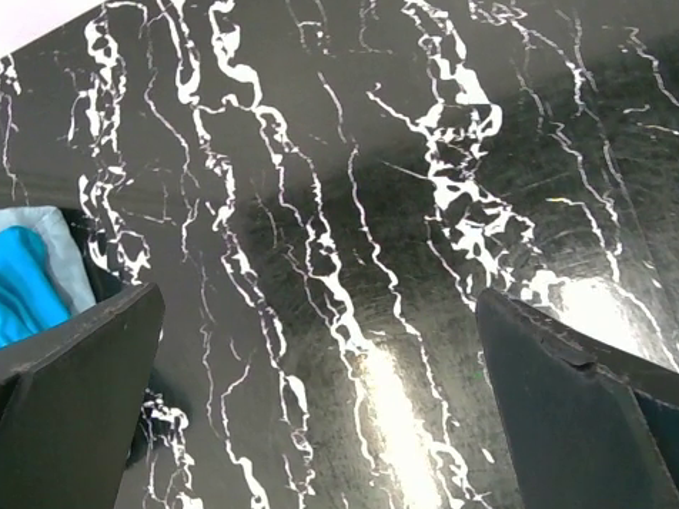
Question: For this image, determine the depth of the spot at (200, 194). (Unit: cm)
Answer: 41.6 cm from the camera.

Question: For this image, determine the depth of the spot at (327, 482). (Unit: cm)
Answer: 39.6 cm from the camera.

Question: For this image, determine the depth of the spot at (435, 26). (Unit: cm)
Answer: 36.8 cm from the camera.

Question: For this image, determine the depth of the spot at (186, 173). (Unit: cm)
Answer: 41.9 cm from the camera.

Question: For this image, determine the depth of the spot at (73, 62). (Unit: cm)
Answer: 44.4 cm from the camera.

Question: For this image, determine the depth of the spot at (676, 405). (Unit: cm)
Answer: 7.6 cm from the camera.

